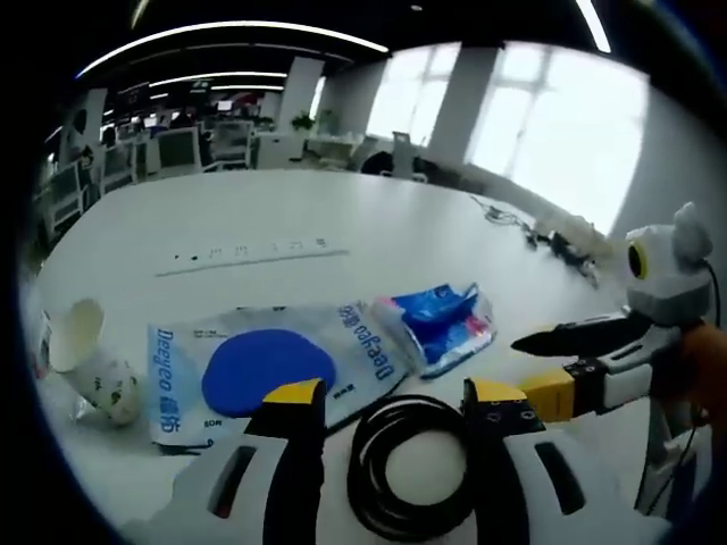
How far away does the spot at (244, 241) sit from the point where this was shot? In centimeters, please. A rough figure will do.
31 centimeters.
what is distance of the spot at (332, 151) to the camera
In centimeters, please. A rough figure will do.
289 centimeters.
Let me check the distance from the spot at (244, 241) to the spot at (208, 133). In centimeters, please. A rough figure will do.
274 centimeters.
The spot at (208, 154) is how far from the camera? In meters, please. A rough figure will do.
1.36 meters.
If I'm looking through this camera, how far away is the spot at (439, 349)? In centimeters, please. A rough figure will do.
24 centimeters.
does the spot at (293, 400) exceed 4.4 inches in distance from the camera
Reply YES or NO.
NO.
